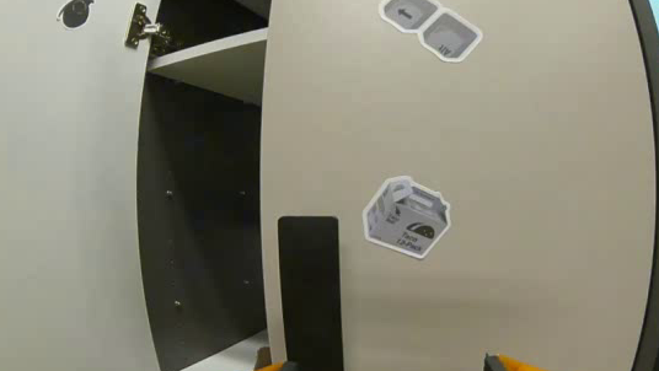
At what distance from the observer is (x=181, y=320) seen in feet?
1.552

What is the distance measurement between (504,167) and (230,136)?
0.460 meters

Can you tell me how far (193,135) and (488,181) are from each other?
420 mm

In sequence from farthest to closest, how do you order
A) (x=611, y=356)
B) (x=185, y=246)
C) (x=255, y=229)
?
(x=255, y=229) > (x=185, y=246) > (x=611, y=356)

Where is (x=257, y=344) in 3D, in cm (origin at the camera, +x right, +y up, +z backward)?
(-12.2, -28.6, -57.4)

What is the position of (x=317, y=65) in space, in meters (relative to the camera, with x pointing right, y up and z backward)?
(-0.010, 0.092, -0.255)

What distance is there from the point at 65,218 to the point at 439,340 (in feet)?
1.196

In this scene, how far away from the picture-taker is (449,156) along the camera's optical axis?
227 millimetres

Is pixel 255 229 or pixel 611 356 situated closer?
pixel 611 356

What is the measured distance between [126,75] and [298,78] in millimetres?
265

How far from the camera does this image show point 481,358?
0.706 ft

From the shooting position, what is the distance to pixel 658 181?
0.587 ft

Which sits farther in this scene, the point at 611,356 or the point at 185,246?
the point at 185,246

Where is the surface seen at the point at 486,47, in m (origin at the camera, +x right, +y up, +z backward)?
(0.097, 0.101, -0.220)

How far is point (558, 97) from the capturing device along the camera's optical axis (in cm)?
20.4

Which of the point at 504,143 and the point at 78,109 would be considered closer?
the point at 504,143

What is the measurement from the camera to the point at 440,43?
0.754 feet

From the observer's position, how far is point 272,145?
0.263 meters

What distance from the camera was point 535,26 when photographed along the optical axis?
8.24 inches

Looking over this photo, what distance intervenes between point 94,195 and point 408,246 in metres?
0.332

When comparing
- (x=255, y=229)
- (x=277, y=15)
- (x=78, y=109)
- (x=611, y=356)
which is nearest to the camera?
(x=611, y=356)

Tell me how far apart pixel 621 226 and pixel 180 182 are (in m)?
0.484

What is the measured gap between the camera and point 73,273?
0.332m
